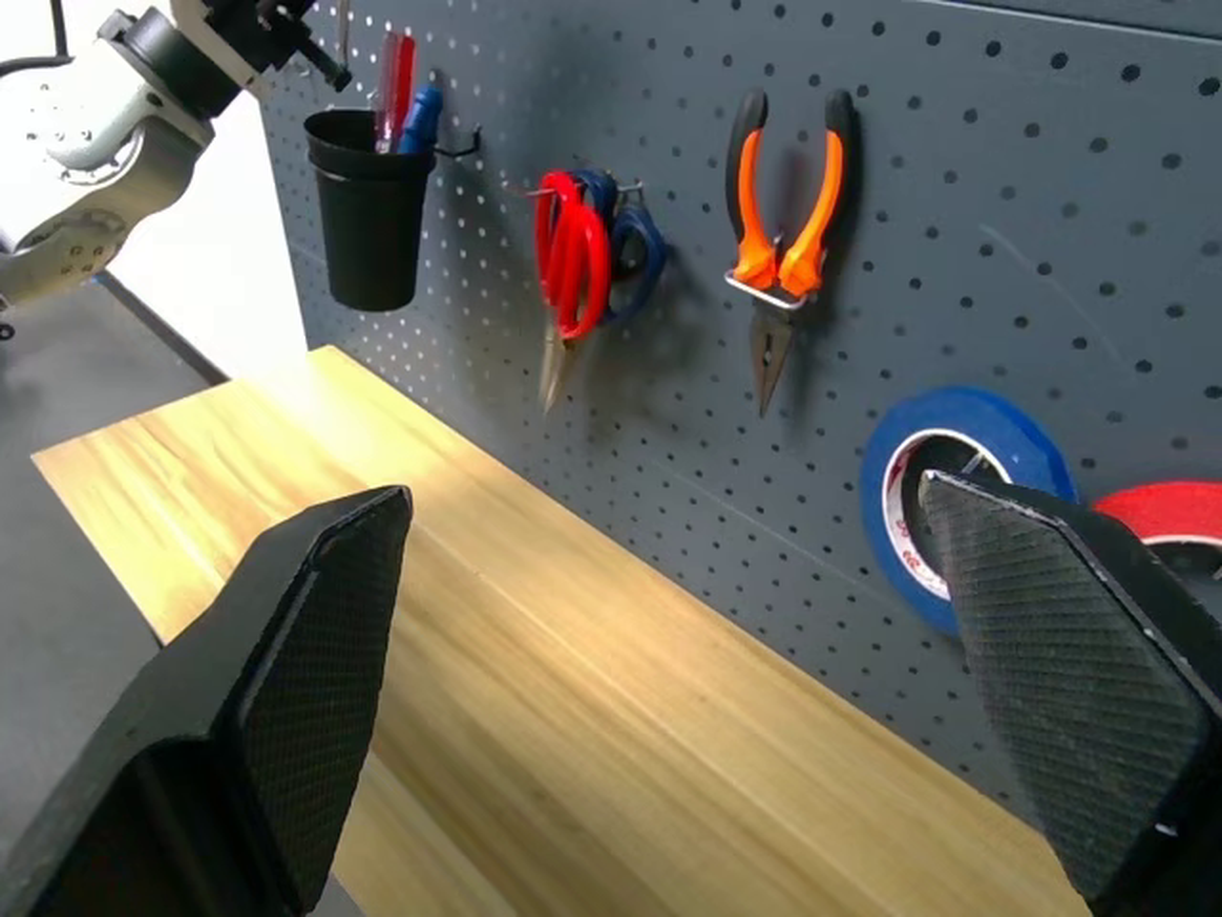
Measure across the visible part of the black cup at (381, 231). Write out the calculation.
Actual span ≈ 13.5 cm
Edge pixels: (365, 110), (392, 311)
Span in the image = √((392 - 365)² + (311 - 110)²) = 203 px
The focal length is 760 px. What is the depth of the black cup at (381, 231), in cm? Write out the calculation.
Depth = focal length × actual span / span in the image = 760 × 13.5 / 203 = 50.5 cm
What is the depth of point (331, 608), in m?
0.075
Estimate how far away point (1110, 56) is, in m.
0.266
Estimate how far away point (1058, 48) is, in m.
0.275
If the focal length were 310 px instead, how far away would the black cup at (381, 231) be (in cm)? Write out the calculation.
Depth = focal length × actual span / span in the image = 310 × 13.5 / 203 = 20.6 cm
